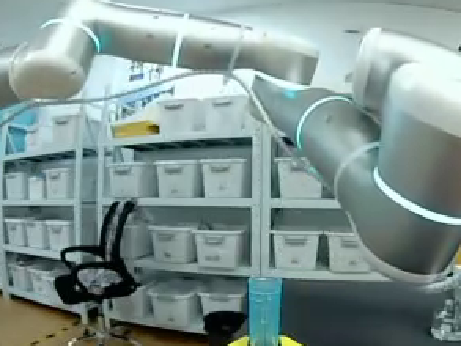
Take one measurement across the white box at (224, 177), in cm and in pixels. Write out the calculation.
Physical size ≈ 28.5 cm
Endpoints: (203, 177), (249, 177)
Size in pixels = 249 - 203 = 46 px
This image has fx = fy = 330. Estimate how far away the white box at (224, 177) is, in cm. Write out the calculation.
Distance = focal length × physical size / size in pixels = 330 × 28.5 / 46 = 204.5 cm
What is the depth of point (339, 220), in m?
2.226
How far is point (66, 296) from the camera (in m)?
1.562
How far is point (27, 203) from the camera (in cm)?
233.0
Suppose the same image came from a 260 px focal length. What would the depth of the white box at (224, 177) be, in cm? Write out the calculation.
Distance = focal length × physical size / size in pixels = 260 × 28.5 / 46 = 161.1 cm
